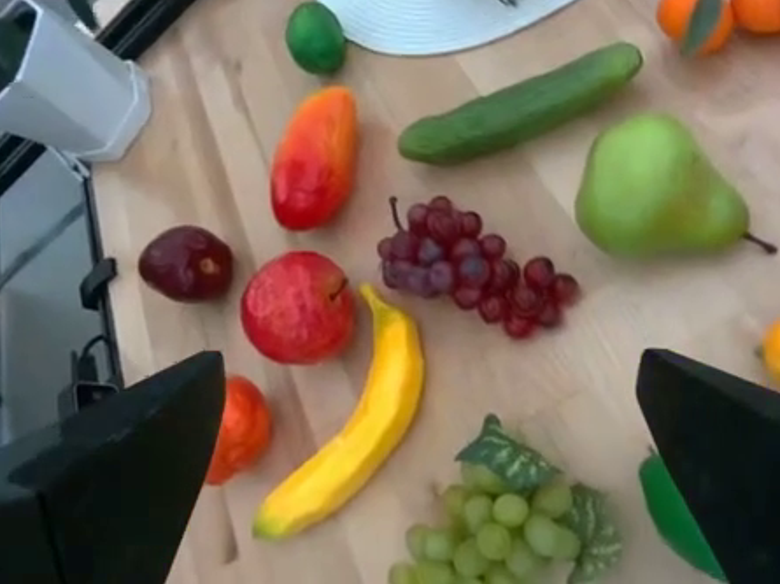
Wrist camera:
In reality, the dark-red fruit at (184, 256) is 3.0 in wide.
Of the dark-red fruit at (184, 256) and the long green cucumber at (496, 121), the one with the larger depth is the dark-red fruit.
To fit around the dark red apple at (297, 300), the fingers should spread 3.0 in.
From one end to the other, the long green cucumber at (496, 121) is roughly 6.4 in.
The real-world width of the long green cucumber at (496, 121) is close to 1.4 in.
